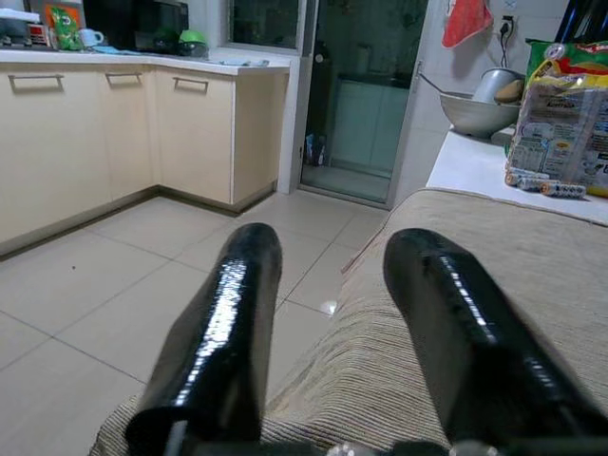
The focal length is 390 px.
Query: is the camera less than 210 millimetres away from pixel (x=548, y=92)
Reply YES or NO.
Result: NO.
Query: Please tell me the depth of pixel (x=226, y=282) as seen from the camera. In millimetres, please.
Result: 67 millimetres.
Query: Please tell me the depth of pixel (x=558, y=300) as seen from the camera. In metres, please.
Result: 0.223 metres.
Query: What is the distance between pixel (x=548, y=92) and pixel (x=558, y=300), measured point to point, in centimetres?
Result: 31.5 centimetres.
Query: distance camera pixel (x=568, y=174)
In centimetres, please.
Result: 44.4 centimetres.
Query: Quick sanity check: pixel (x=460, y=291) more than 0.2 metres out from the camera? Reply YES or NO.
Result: NO.
